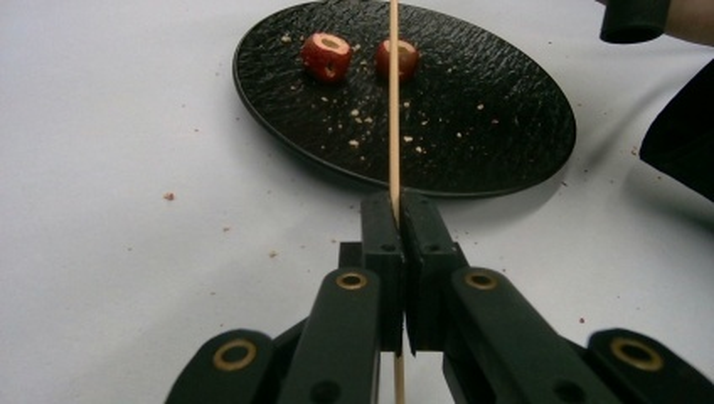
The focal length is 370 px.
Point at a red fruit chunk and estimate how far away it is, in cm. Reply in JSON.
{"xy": [325, 53], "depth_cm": 21.2}
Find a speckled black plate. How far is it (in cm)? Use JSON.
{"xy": [489, 122], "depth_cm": 22.5}
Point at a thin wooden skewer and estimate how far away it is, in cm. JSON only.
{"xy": [394, 201], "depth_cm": 10.2}
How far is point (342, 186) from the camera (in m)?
0.186
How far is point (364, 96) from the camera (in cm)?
22.5
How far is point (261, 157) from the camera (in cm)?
19.1
